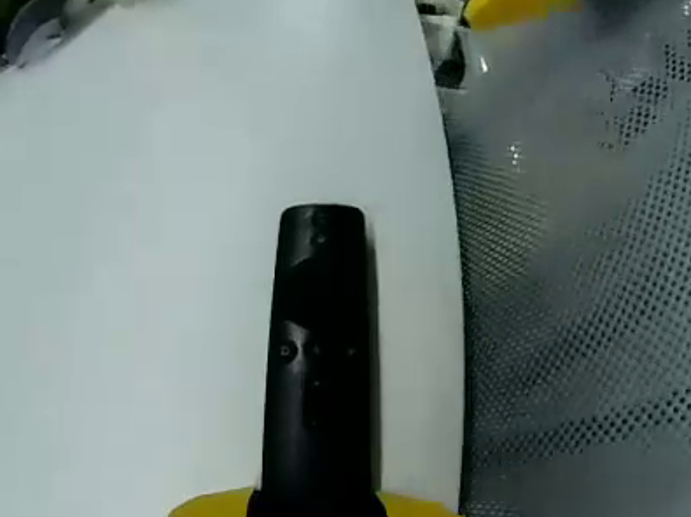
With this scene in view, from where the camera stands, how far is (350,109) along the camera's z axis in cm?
22.2

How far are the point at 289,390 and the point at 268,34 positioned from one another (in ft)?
0.985

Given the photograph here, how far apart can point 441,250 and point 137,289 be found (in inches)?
5.62

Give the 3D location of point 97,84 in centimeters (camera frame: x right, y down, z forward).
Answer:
(-21.2, -16.4, 24.6)

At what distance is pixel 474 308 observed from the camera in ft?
0.549

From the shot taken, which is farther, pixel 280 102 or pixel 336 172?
pixel 280 102

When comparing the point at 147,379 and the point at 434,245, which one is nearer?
the point at 147,379

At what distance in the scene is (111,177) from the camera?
186 mm

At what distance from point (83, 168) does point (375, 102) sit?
19.4 centimetres

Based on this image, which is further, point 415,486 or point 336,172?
point 336,172

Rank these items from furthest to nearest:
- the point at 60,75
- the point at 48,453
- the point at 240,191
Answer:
the point at 60,75 → the point at 240,191 → the point at 48,453

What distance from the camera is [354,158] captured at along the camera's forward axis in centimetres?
19.8

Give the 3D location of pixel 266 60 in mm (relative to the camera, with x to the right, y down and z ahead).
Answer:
(-57, -156, 253)

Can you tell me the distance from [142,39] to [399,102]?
27.8 cm

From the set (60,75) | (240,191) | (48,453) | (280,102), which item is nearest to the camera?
(48,453)

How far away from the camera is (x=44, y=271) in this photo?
15.2 cm

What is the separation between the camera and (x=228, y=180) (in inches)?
7.27

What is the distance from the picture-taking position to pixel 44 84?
0.260 m

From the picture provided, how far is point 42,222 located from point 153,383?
135 millimetres

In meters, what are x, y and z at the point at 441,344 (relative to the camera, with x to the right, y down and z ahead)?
(0.040, 0.035, 0.146)

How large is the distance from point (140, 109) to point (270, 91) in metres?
0.094

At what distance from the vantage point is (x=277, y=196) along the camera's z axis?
0.180 meters

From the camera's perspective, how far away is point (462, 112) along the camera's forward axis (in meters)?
0.221
